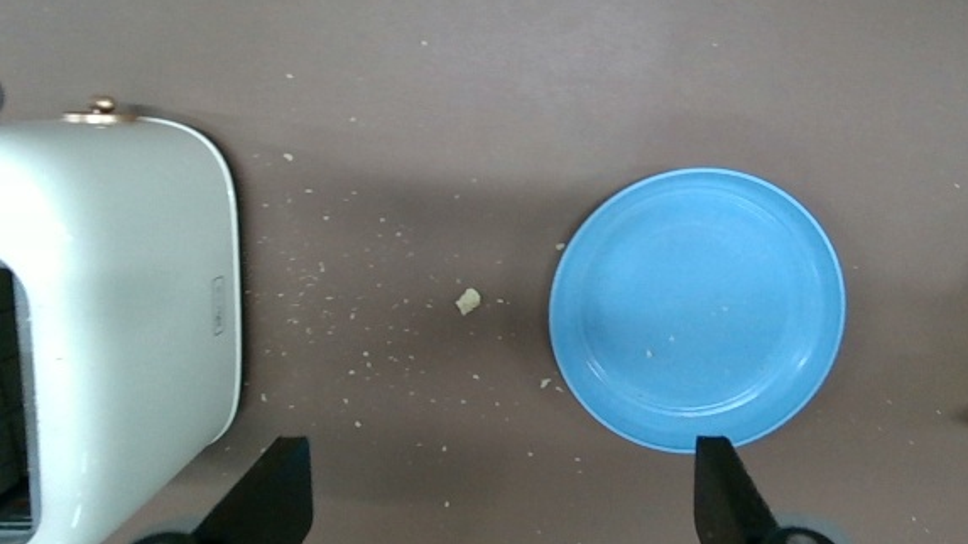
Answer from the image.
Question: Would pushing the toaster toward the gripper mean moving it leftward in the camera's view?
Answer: No

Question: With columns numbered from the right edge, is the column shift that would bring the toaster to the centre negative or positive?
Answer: Negative

